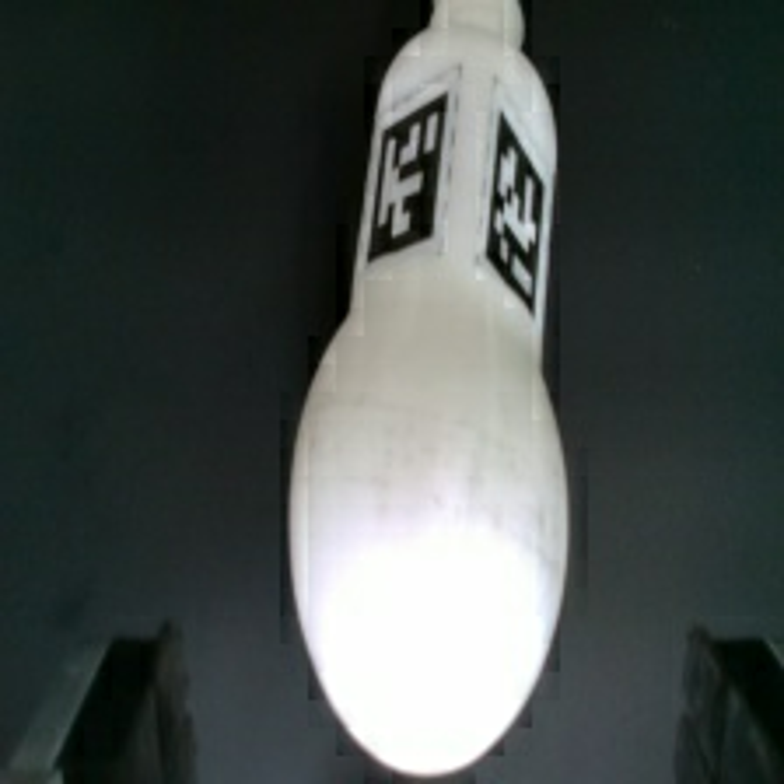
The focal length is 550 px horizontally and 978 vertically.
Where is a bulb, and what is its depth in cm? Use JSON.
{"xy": [428, 523], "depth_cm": 9.3}
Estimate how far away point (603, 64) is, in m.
0.17
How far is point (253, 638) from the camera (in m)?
0.14
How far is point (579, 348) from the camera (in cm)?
16.6
